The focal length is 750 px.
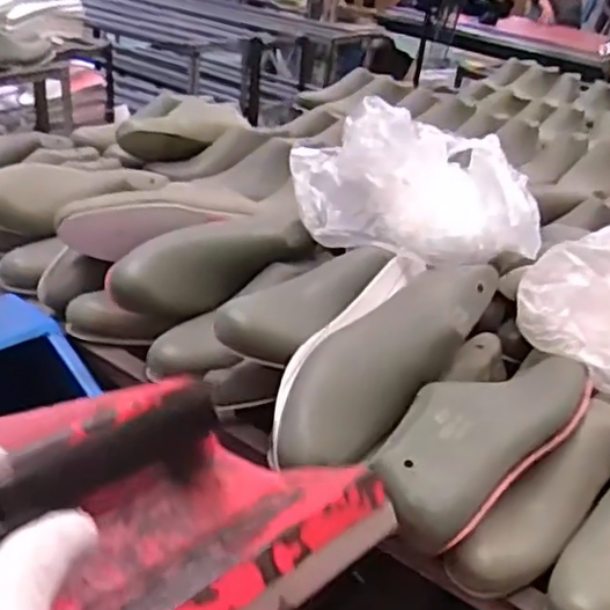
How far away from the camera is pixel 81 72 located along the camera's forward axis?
2321mm

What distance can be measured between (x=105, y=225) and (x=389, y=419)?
392 millimetres

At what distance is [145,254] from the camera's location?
2.533ft

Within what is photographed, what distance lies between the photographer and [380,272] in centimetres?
74.2

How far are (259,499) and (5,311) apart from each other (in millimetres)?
514

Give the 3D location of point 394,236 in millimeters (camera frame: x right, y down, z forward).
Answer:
(91, -70, 773)

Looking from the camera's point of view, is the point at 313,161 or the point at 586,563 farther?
the point at 313,161

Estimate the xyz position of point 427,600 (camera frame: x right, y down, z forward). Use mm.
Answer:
(132, 316, 799)

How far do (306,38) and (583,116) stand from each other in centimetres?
118.3

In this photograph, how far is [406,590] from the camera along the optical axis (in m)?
0.81

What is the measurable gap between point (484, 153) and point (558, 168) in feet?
2.22

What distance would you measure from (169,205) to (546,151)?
2.957 feet

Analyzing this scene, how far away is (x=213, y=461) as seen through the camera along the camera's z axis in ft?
1.43

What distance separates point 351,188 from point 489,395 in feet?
0.95

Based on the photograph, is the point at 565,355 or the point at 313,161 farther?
the point at 313,161

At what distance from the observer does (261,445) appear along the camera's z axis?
0.69 meters

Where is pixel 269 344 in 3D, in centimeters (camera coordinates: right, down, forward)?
(-3.2, 3.6, 67.9)

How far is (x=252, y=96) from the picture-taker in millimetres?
2623

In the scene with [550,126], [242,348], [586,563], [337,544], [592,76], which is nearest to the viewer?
[337,544]

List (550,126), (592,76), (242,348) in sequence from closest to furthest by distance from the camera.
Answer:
(242,348), (550,126), (592,76)

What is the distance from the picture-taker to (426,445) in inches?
22.98

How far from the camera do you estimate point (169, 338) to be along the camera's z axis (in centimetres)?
77.2

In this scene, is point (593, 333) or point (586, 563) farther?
point (593, 333)
